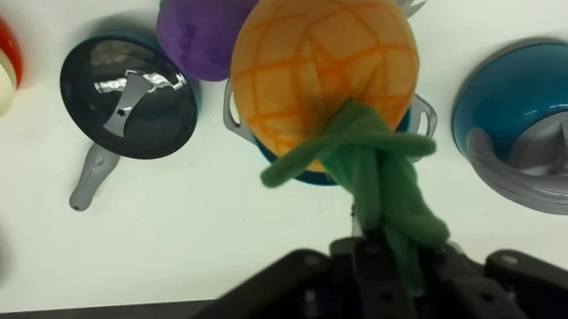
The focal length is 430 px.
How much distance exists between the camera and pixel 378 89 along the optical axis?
156 mm

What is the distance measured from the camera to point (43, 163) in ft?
1.447

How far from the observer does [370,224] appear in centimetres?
13.5

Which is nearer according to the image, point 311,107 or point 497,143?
point 311,107

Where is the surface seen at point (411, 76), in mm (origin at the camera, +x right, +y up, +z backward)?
(49, 32, -165)

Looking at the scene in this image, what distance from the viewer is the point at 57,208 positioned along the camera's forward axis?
473 millimetres

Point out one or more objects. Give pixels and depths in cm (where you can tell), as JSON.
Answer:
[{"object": "blue pot", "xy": [314, 178]}, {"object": "teal kettle", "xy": [537, 93], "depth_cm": 30.6}, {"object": "dark lidded pan", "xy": [129, 100], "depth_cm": 34.8}, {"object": "purple toy", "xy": [208, 24], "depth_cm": 29.3}]

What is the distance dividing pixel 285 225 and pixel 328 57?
33.3 centimetres

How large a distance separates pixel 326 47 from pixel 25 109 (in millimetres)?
362

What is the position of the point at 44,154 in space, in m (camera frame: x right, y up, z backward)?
(-0.236, 0.004, -0.435)

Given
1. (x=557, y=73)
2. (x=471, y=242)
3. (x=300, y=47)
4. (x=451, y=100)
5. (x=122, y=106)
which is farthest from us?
(x=471, y=242)

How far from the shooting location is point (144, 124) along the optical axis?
368mm

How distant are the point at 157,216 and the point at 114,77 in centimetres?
17.5

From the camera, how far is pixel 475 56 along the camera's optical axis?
1.152 ft

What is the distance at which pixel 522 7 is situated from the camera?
1.078 ft

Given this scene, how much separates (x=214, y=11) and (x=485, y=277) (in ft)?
0.797

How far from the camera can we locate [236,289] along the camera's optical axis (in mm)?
108

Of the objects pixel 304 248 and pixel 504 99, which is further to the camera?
pixel 304 248
